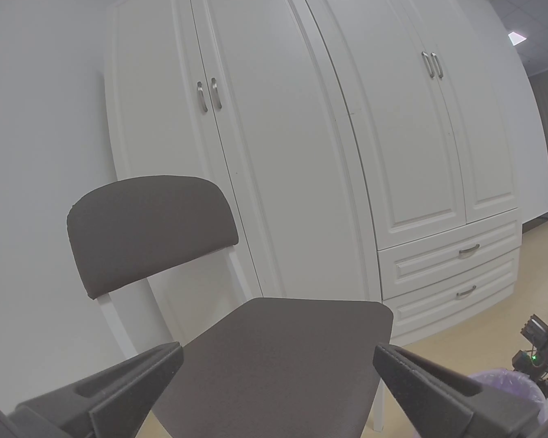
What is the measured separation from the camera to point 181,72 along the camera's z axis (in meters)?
0.60

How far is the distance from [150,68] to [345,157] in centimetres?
73.9

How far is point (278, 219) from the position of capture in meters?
0.64

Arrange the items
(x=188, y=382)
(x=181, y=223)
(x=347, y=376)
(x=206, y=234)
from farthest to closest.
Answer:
(x=206, y=234)
(x=181, y=223)
(x=188, y=382)
(x=347, y=376)

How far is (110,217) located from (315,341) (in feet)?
1.40

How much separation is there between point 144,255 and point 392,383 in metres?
0.43

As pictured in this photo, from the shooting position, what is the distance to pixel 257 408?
0.640ft

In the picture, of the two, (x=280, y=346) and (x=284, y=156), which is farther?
(x=284, y=156)

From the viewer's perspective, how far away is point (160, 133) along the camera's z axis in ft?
2.05

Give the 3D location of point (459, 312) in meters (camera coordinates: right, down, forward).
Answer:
(0.796, 0.376, 0.653)

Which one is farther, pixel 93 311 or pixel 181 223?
pixel 93 311

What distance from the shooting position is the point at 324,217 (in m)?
0.64

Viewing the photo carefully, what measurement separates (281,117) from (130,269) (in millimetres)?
562

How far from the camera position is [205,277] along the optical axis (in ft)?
2.15

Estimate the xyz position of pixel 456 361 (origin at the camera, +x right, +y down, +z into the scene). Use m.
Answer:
(0.664, 0.491, 0.496)

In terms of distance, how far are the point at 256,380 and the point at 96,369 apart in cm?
69.1

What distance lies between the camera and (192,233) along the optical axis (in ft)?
1.52

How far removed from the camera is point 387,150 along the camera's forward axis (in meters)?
0.61

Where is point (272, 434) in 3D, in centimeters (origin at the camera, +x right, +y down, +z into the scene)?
(-0.2, 22.6, 15.5)

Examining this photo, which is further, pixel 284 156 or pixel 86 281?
pixel 284 156

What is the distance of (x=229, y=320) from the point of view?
45.0 centimetres

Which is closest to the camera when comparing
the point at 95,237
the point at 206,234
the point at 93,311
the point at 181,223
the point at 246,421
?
the point at 246,421

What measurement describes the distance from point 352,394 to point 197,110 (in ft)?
2.52
